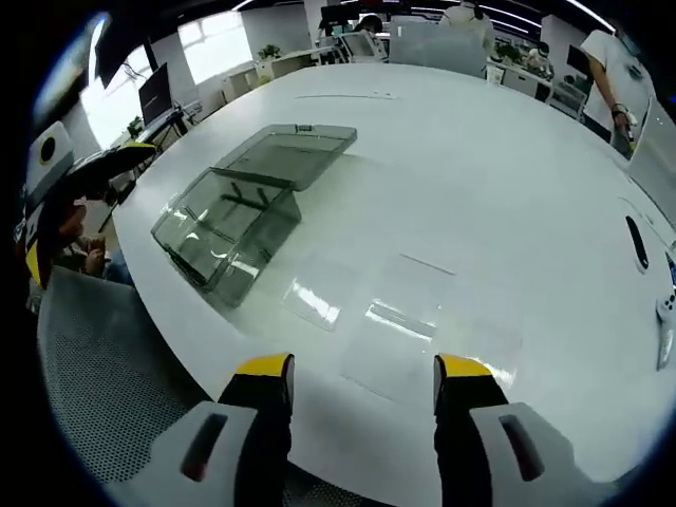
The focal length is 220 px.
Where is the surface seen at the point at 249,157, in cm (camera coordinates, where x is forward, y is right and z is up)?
(25.6, -14.4, 13.6)

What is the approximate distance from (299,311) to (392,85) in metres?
0.633

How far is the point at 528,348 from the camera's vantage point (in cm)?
12.6

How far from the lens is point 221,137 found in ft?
1.350

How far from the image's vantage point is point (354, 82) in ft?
1.706

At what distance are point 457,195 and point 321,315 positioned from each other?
18.3 centimetres

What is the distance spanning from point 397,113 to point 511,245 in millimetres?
320

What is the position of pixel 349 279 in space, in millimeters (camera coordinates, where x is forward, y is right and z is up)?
(178, -6, -17)

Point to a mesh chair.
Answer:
(106, 401)

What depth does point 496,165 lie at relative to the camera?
9.69 inches

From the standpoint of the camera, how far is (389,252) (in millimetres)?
187

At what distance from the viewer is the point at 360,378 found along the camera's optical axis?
0.445 feet

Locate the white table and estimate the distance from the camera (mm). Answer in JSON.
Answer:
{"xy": [496, 180], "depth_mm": 229}

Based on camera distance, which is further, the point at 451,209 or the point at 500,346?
the point at 451,209

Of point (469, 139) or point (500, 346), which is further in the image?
point (469, 139)

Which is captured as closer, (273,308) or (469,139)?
(273,308)

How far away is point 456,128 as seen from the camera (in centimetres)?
30.8

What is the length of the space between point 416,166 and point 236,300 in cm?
24.4

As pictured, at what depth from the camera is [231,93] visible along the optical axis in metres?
2.899

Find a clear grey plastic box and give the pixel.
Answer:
(225,228)
